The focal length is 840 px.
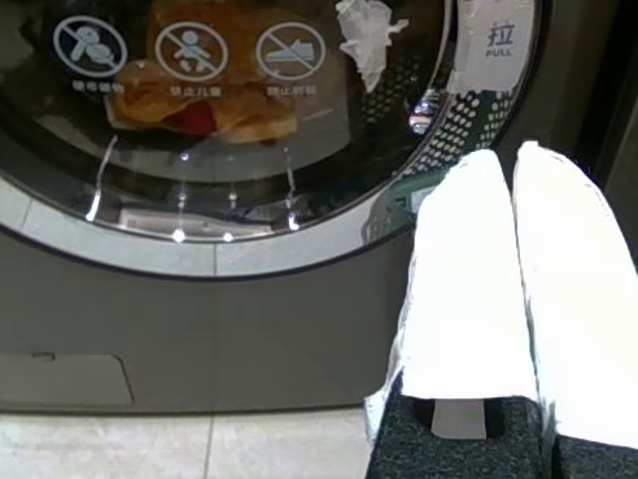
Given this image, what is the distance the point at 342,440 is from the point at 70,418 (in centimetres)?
32.6

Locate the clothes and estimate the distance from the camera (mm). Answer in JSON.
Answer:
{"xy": [197, 82], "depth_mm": 699}

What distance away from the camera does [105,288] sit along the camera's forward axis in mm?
894

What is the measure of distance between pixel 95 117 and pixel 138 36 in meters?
0.09

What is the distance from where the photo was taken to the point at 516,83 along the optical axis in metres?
0.69

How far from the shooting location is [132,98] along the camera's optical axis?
711 mm

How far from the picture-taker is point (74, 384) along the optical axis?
1.03 meters

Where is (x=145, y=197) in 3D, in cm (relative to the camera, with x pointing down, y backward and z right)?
(-3.8, -79.0, -15.0)

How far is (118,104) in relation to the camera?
0.72 m

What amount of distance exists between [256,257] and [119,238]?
123mm

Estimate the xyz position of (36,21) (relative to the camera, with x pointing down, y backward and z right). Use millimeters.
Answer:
(-159, -656, -203)

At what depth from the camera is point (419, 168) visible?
0.77m

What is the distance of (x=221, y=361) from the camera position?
995 millimetres

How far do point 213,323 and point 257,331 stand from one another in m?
0.05

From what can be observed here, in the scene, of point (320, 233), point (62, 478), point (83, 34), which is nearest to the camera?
point (83, 34)

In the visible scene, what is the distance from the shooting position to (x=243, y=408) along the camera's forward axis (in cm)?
107.4

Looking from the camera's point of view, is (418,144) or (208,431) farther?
(208,431)

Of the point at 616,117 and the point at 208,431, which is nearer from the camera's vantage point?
the point at 616,117
